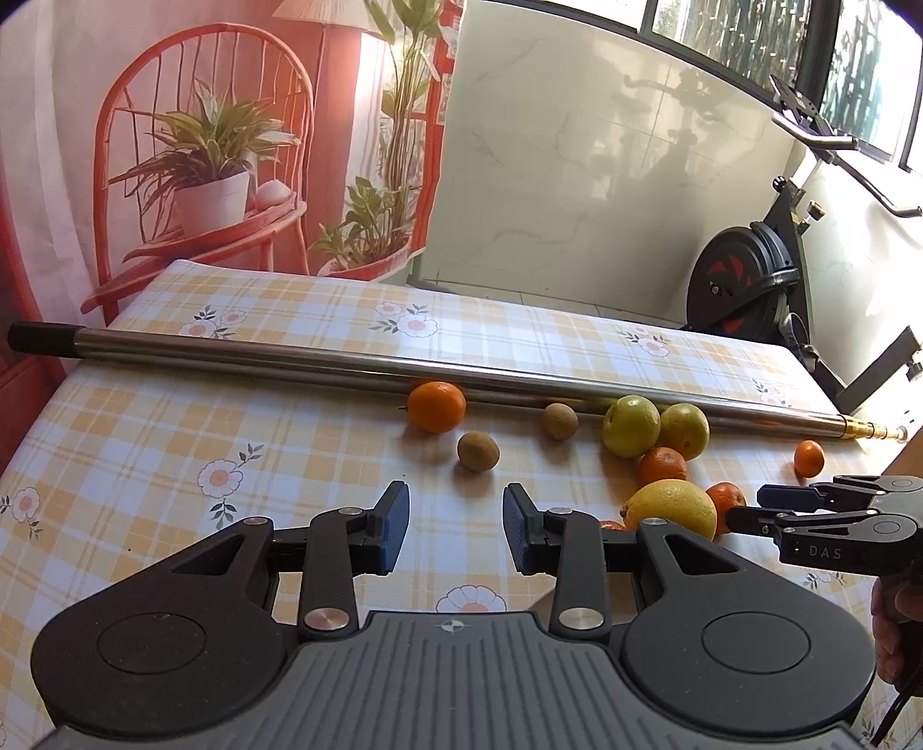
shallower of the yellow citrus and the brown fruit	yellow citrus
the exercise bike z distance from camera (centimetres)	105
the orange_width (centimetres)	4
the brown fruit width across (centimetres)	3
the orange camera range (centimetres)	29
